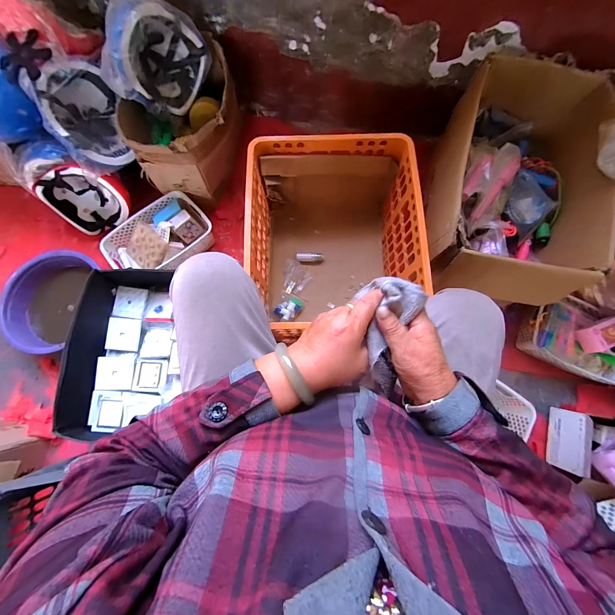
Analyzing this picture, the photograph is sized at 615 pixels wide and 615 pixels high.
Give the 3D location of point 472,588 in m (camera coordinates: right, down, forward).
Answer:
(0.089, 0.151, 0.147)

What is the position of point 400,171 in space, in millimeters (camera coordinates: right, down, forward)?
(243, -354, 717)

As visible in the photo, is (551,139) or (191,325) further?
(551,139)

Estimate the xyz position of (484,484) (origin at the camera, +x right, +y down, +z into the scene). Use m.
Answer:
(0.149, 0.150, 0.232)

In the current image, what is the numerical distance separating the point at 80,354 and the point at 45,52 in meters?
0.71

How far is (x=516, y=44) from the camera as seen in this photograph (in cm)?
72.1

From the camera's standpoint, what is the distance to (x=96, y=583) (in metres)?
0.14

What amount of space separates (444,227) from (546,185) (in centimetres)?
35.8

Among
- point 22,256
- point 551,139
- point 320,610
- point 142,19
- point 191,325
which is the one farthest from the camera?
point 22,256

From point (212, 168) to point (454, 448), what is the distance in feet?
2.89

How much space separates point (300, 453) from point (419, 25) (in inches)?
40.25

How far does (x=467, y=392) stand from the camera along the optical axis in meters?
0.28

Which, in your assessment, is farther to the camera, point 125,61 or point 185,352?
point 125,61

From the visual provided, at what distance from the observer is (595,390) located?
0.80m

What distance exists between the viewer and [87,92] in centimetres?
74.5

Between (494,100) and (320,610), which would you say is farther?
(494,100)

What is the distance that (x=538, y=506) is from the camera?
0.24 m

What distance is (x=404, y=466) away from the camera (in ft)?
0.76

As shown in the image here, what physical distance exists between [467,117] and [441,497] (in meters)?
0.82

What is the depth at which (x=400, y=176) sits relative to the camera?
72.1cm

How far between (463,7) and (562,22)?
0.840 feet

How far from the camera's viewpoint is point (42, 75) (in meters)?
0.63

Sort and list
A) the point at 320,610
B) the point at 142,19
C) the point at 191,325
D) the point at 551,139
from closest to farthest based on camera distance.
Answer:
the point at 320,610, the point at 191,325, the point at 142,19, the point at 551,139
